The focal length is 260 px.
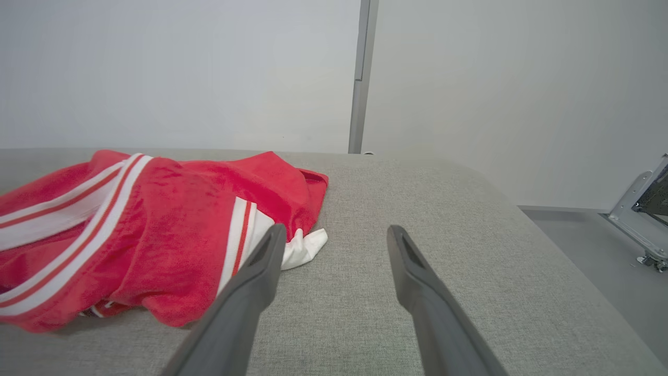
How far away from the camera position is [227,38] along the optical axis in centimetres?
48.5

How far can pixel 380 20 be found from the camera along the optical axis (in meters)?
0.512

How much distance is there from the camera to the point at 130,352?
162mm

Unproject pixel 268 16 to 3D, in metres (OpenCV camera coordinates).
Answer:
(-0.120, -0.322, 0.473)

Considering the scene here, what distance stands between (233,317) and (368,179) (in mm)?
311

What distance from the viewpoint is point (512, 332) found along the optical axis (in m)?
0.189

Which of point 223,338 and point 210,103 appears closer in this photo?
point 223,338

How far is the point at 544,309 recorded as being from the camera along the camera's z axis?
20.9 cm

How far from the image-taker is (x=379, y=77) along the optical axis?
0.572 meters

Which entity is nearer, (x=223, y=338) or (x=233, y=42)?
(x=223, y=338)

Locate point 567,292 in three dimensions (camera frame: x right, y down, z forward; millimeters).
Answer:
(219, 97, 228)

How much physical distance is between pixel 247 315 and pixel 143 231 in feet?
0.390

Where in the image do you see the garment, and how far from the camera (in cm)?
[173, 219], 15.9 cm

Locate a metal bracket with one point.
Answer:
[629,194]

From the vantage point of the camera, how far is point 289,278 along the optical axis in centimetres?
21.1

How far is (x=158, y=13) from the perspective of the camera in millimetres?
449

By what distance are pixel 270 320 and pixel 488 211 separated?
0.974 feet

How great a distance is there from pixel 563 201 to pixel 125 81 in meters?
1.239

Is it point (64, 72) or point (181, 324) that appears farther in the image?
point (64, 72)
